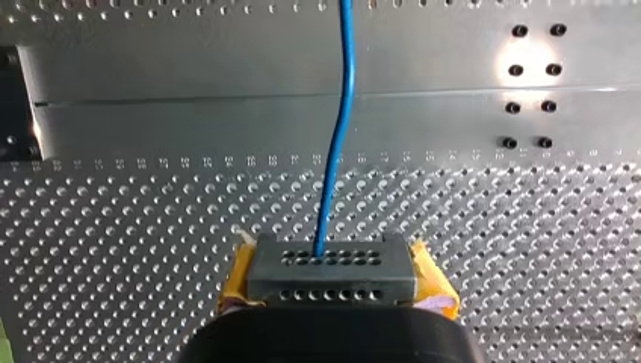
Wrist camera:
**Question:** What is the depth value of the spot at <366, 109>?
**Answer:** 39.3 cm

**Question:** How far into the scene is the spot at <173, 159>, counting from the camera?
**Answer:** 41.4 cm

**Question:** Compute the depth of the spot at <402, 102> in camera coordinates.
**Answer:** 38.9 cm

